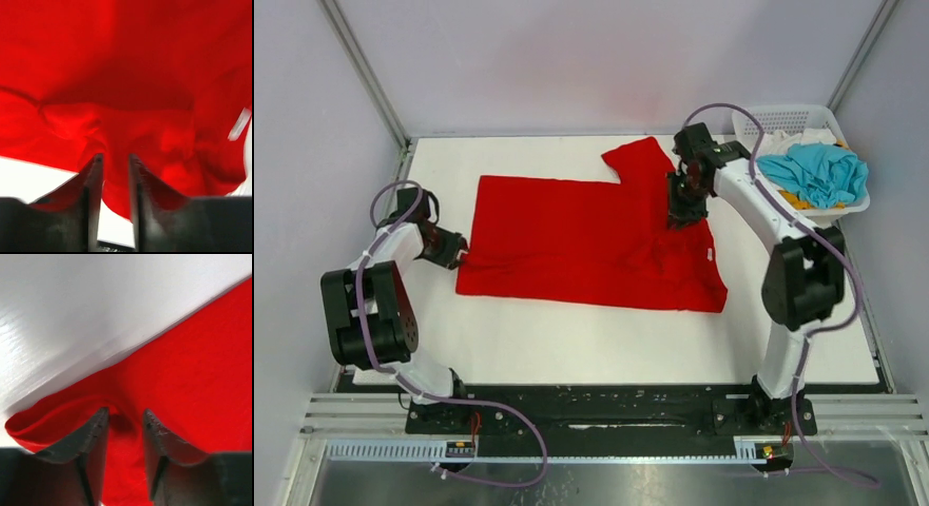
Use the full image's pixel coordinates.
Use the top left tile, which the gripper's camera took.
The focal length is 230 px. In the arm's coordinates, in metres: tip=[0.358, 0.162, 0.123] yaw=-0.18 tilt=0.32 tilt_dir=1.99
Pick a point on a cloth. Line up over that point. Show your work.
Cloth: pixel (101, 63)
Going straight down, the gripper lands at: (137, 81)
Offset right in the picture ≈ -0.039 m
Offset up in the picture ≈ 0.019 m
Picture right, in the arm's axes = (cos(yaw), sin(yaw)) = (cos(-0.18), sin(-0.18)) = (0.984, -0.179)
Picture up, in the arm's axes = (-sin(yaw), cos(yaw)) = (0.179, 0.984)
Move = offset right × picture right + offset up × picture up = -0.039 × (0.984, -0.179) + 0.019 × (0.179, 0.984) = (-0.035, 0.026) m
Target = tip + move = (0.358, 0.162) + (-0.035, 0.026) = (0.323, 0.188) m
Distance to move = √((-0.035)² + 0.026²) = 0.044 m
Lined up already (within 0.02 m)? 0.044 ≥ 0.02, so no
